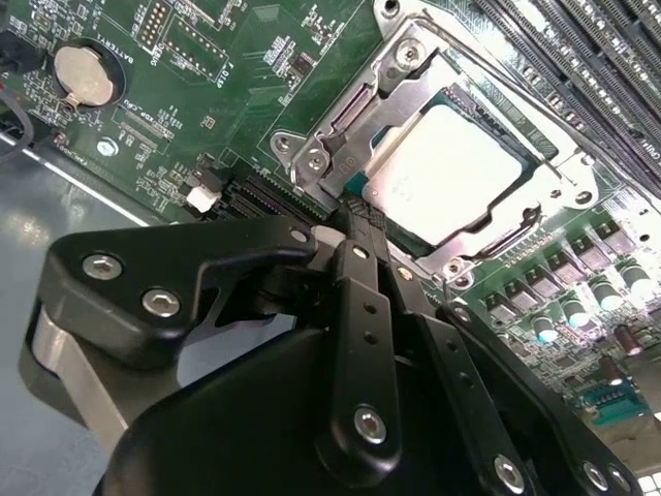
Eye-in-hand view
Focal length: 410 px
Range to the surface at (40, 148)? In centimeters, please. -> About 15.8 cm
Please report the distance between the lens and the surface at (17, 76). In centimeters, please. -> About 14.6 cm
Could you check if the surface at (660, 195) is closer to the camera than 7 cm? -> No
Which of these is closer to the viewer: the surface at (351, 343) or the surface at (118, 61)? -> The surface at (351, 343)
